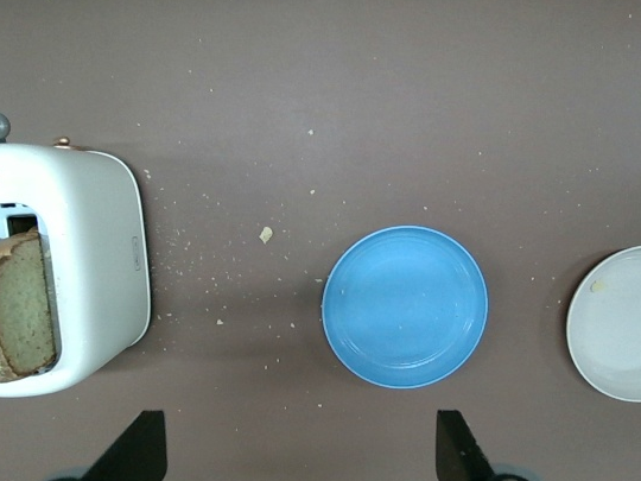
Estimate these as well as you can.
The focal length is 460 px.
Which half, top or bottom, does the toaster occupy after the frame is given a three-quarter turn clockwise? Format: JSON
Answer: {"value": "bottom"}
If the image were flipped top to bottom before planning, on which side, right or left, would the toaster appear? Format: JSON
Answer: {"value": "left"}
